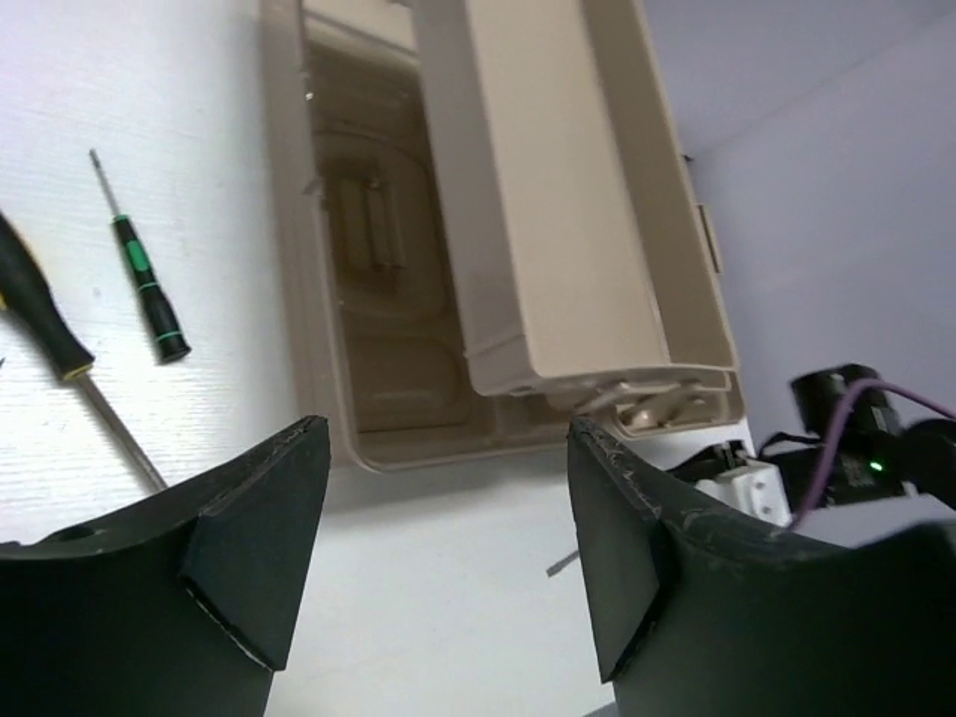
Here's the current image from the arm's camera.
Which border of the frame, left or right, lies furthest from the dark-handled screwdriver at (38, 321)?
right
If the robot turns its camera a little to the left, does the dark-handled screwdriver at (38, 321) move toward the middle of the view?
yes
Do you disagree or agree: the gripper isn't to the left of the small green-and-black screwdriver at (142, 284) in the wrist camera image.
agree
